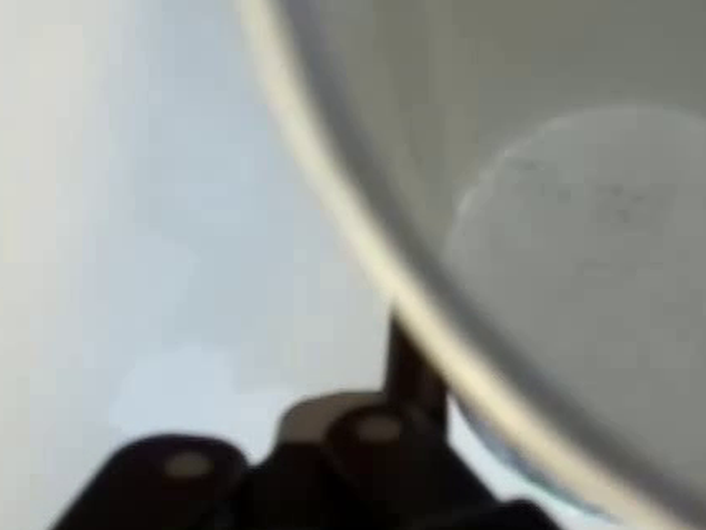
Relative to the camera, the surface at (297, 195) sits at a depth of 1.71 metres.
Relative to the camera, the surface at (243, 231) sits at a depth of 1.70 metres.
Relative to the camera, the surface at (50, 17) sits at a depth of 1.71 metres.
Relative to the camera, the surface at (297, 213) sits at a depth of 1.71 metres.
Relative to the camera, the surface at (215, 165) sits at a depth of 1.71 metres.
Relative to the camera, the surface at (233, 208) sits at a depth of 1.70 metres.
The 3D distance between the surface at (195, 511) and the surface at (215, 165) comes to 1.62 metres.
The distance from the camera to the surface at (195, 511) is 0.11 metres.
